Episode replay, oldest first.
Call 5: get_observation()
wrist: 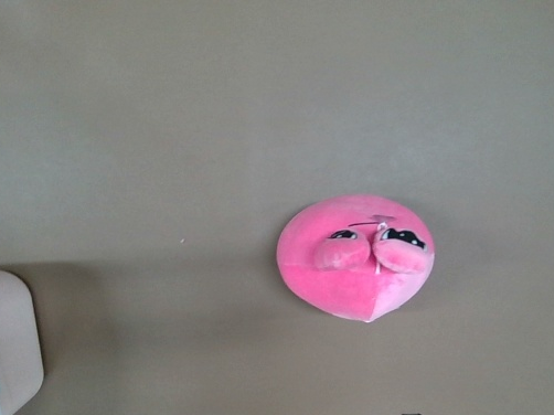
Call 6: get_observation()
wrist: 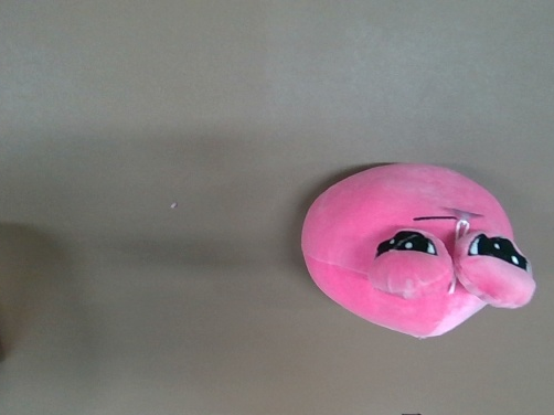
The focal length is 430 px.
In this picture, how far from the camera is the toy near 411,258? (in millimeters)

277 mm.

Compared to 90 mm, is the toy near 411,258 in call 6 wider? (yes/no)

Yes.

